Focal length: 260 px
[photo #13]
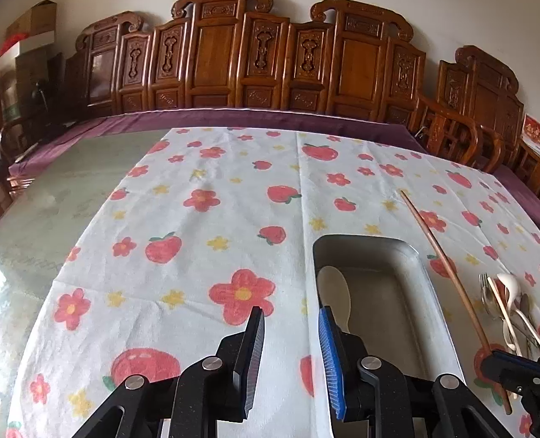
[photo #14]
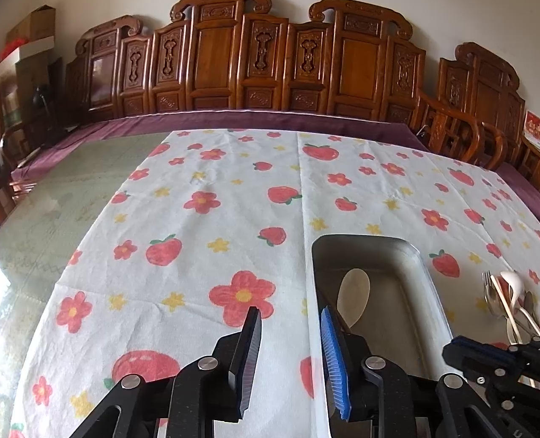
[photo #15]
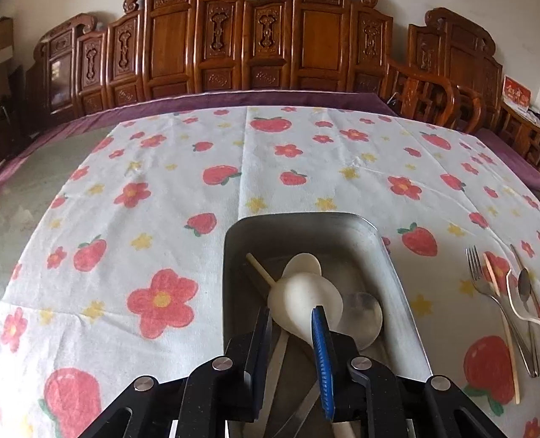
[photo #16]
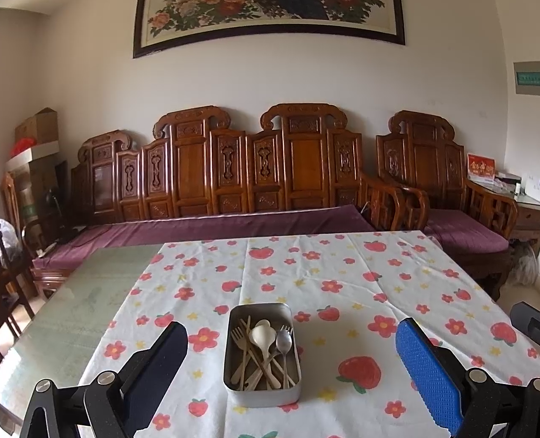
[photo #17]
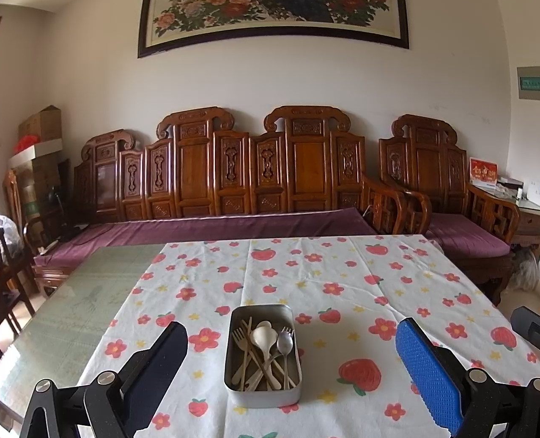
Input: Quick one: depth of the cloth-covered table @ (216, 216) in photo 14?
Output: about 36.6 cm
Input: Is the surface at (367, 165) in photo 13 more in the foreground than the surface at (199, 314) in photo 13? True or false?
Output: false
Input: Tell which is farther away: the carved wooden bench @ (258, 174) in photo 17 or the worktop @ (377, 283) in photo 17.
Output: the carved wooden bench
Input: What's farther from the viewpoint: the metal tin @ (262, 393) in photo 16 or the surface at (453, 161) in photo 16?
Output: the surface at (453, 161) in photo 16
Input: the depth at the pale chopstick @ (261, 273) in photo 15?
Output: about 20.5 cm
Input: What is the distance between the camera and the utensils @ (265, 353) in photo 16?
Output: about 41.8 cm
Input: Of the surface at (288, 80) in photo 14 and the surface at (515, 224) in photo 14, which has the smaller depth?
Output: the surface at (515, 224) in photo 14
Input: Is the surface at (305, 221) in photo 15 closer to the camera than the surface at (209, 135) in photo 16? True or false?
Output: true
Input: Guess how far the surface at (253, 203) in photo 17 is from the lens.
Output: about 156.2 cm
